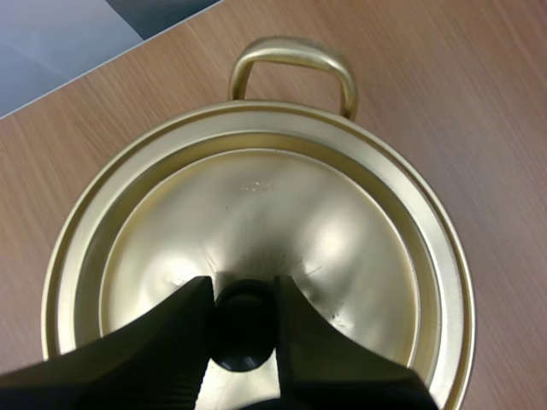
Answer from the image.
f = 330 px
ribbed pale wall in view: no
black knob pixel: (243, 332)
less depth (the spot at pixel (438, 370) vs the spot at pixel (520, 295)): the spot at pixel (438, 370)
